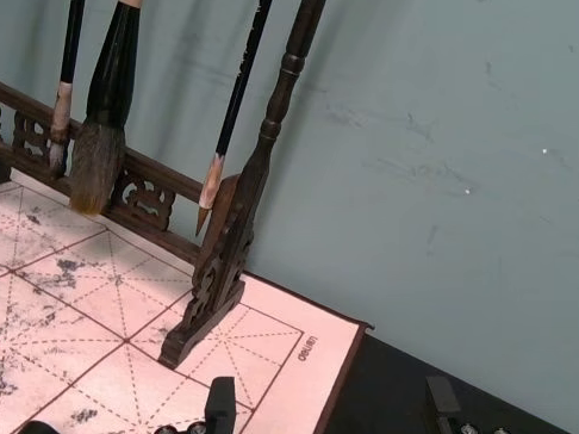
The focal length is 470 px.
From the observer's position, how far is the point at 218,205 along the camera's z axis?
0.317m

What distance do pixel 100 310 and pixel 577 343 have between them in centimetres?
39.1

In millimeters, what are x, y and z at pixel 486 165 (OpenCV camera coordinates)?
(158, -41, 371)

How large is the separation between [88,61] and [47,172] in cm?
14.4

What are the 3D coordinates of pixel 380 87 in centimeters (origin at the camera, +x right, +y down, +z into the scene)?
(7.3, -10.3, 38.0)

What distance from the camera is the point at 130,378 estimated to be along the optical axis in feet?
0.965

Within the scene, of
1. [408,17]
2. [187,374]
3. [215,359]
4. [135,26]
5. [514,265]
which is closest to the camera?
[135,26]

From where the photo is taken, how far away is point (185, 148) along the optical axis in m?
0.449

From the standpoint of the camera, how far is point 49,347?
0.295m

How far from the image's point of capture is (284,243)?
1.464ft

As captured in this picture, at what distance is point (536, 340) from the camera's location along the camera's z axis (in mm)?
399

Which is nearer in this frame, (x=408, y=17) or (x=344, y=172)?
(x=408, y=17)

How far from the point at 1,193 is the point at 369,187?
32.8cm

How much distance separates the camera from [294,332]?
0.387 m

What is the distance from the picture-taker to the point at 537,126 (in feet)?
1.156

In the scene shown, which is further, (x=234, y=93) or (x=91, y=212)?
(x=91, y=212)

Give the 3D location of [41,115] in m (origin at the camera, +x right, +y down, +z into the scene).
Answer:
(-0.182, -0.074, 0.354)

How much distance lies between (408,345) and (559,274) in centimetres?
14.6

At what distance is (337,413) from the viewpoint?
0.319 m

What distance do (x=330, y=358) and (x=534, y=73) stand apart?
26.5cm

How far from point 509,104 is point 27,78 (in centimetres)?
44.9

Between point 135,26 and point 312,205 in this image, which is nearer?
point 135,26

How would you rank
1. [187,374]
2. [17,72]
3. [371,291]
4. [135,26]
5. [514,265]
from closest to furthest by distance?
[135,26] < [187,374] < [514,265] < [371,291] < [17,72]
